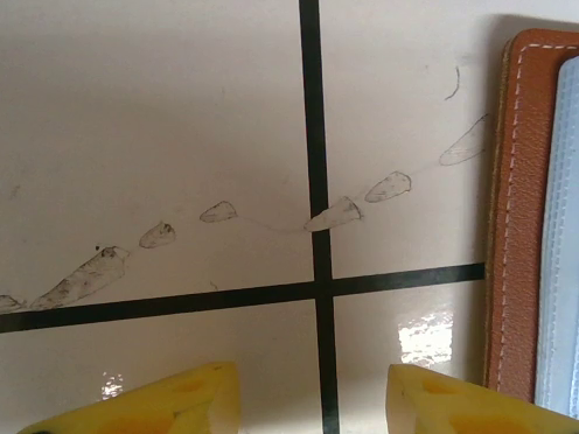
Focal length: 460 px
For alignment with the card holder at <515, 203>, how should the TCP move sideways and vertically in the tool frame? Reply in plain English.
0.044 meters right and 0.031 meters up to line up with the card holder at <515, 203>.
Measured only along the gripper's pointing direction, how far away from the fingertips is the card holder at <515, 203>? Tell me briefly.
0.022 meters in the pointing direction.
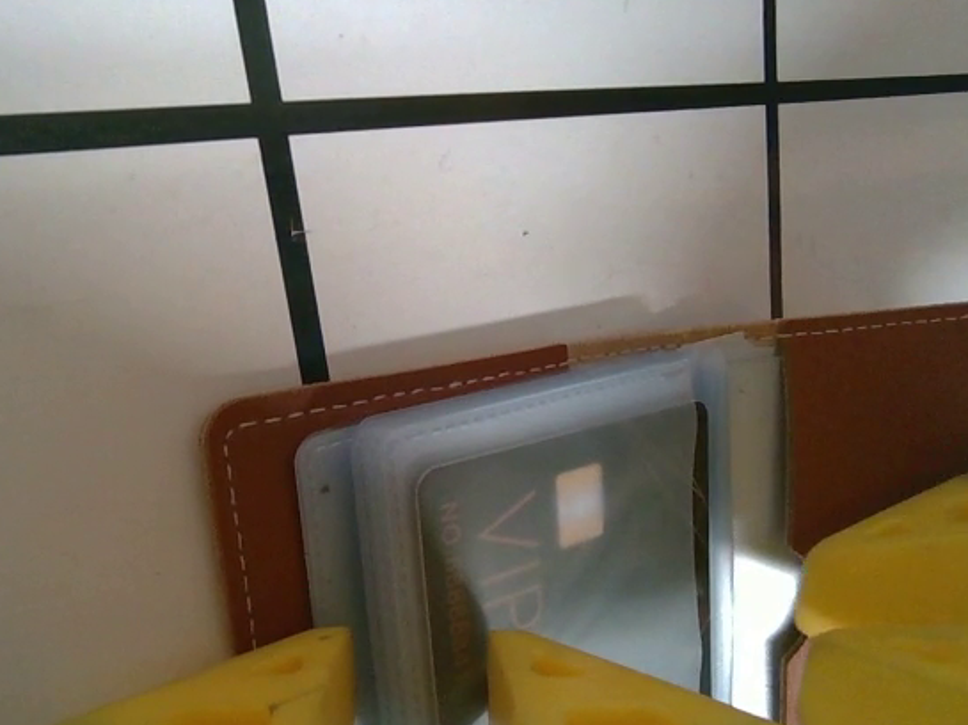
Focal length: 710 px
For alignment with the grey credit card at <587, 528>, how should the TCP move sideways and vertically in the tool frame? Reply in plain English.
0.025 meters right and 0.010 meters up to line up with the grey credit card at <587, 528>.
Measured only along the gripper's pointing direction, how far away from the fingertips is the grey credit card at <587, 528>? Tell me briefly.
0.017 meters in the pointing direction.
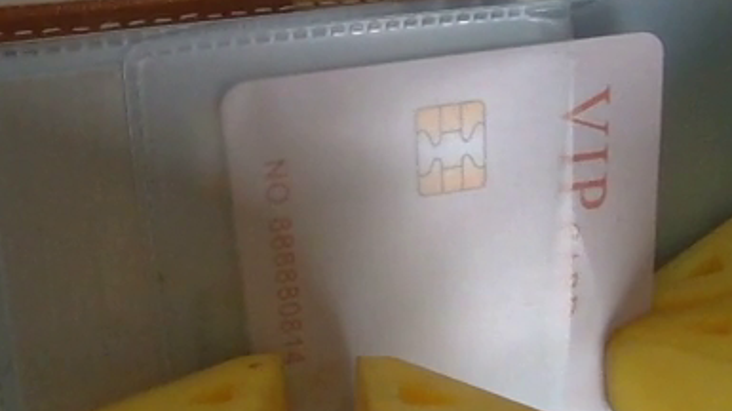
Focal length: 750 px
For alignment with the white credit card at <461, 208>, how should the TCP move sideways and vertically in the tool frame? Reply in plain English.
0.018 meters right and 0.021 meters up to line up with the white credit card at <461, 208>.
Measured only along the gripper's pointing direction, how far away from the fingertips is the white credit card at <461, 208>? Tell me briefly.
0.009 meters in the pointing direction.
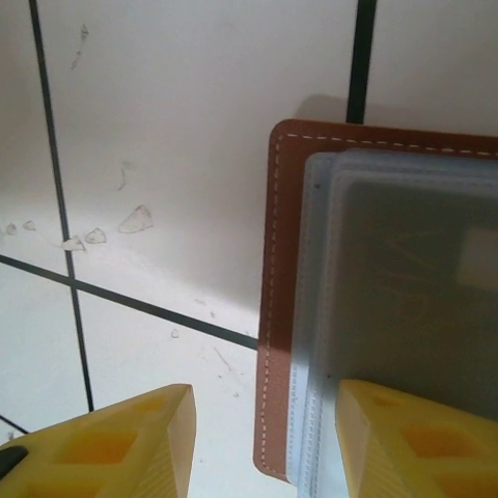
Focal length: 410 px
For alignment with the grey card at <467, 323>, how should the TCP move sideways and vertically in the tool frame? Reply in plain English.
0.036 meters right and 0.027 meters up to line up with the grey card at <467, 323>.
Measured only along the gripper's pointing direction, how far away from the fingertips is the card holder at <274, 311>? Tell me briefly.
0.018 meters in the pointing direction.
